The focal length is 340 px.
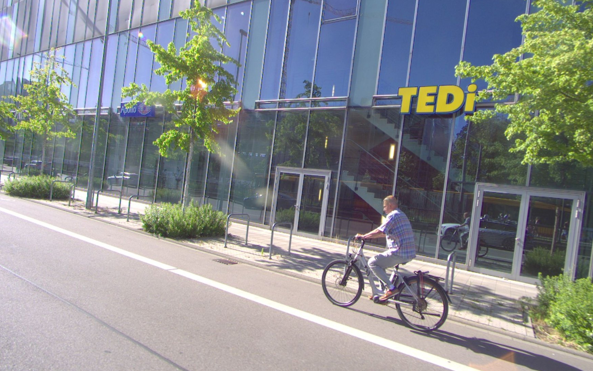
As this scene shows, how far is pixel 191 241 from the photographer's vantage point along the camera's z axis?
9234mm

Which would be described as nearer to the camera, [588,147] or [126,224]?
[588,147]

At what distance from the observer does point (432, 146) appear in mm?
10110

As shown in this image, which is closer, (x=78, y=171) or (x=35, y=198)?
(x=35, y=198)

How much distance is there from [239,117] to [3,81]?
26854 mm

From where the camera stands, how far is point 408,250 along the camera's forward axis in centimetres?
458

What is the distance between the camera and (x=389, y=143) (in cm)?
1368

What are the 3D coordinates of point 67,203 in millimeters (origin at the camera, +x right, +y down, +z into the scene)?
(-9901, 747, 14762)

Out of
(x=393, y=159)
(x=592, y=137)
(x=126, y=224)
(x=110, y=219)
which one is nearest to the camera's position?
(x=592, y=137)

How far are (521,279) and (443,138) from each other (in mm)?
4228

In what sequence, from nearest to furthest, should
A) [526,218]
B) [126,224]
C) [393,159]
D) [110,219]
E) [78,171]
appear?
[526,218] < [126,224] < [110,219] < [393,159] < [78,171]

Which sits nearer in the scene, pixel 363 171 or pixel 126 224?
pixel 126 224

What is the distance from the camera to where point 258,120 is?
13784 millimetres

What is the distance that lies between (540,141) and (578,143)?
2.01ft

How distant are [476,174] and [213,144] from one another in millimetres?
8237

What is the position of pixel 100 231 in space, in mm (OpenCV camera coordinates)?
(-5351, 1211, 9256)

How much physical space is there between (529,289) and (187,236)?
29.4 ft

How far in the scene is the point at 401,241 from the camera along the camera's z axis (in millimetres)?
4701

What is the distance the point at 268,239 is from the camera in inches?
426

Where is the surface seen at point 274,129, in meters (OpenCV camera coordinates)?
(-0.87, -2.10, 13.31)

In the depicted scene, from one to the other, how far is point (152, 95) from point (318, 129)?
8270mm

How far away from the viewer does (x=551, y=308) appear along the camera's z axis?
19.2ft

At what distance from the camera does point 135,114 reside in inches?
708
